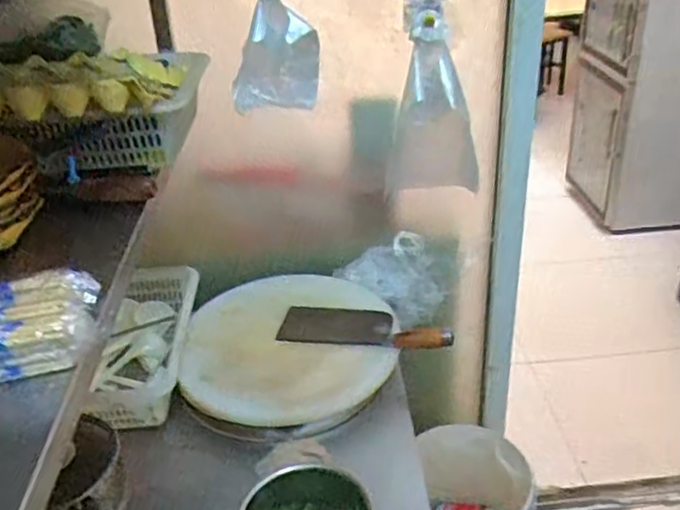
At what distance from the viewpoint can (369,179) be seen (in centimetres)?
118.7

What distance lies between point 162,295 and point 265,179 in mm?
285

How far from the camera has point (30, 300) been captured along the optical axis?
53.5cm

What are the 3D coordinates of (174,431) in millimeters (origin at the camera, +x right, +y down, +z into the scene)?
(-253, 268, 1000)

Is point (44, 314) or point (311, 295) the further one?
point (311, 295)

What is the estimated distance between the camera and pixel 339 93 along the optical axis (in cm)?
112.9

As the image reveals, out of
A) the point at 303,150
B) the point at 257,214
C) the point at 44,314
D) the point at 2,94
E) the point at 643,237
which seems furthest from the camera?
the point at 643,237

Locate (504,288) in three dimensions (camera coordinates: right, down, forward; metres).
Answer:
(0.345, 0.070, 1.381)

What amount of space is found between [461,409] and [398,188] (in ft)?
1.862

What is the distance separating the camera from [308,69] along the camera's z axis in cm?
108.4

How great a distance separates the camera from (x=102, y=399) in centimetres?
98.3

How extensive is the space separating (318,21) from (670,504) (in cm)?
150.5

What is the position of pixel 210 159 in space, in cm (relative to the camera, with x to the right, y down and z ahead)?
(-23.0, -16.9, 116.3)

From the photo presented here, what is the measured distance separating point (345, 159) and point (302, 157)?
7.7cm

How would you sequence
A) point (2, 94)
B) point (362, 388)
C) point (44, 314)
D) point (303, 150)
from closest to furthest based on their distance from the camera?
point (44, 314) < point (2, 94) < point (362, 388) < point (303, 150)

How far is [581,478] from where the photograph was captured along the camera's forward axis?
78.58 inches

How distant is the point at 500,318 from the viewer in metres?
1.402

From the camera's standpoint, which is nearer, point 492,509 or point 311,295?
point 311,295

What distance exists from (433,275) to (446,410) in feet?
1.215

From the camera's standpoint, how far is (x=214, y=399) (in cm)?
98.4

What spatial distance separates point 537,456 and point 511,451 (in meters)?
0.600

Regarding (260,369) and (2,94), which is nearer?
(2,94)

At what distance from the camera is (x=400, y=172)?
1.191 meters
